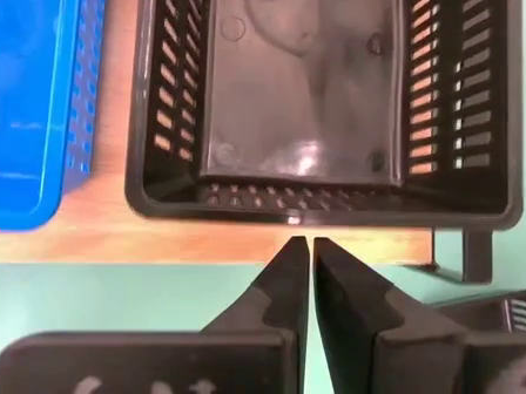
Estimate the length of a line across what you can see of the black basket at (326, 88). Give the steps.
Real size ≈ 11.4 cm
Opposite edges: (133, 100), (520, 100)
Apparent size = 520 - 133 = 387 px
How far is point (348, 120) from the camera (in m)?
0.160
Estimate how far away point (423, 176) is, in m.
0.151
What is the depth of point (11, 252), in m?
0.138
